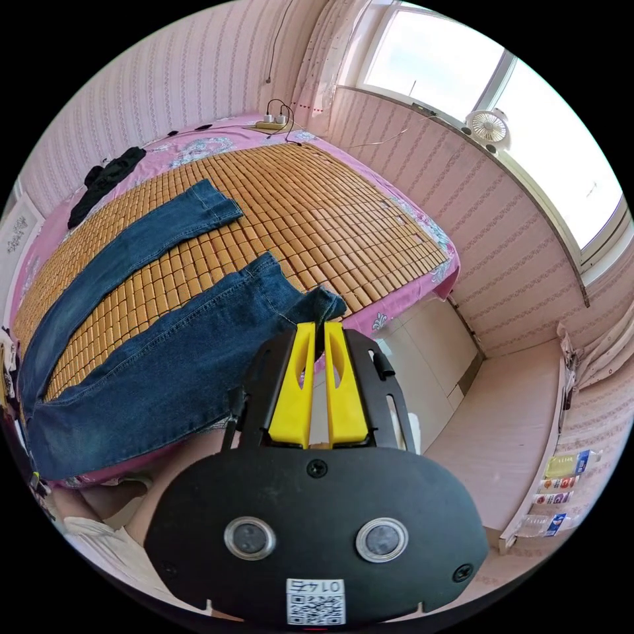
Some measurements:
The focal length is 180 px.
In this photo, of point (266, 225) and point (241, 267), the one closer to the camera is point (241, 267).
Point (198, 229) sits 0.335 m from the camera.
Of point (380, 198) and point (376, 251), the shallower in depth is point (376, 251).
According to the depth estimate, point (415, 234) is 0.496 m from the camera.
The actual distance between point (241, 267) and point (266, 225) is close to 0.132 m.
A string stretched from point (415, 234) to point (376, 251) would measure 0.209 m.
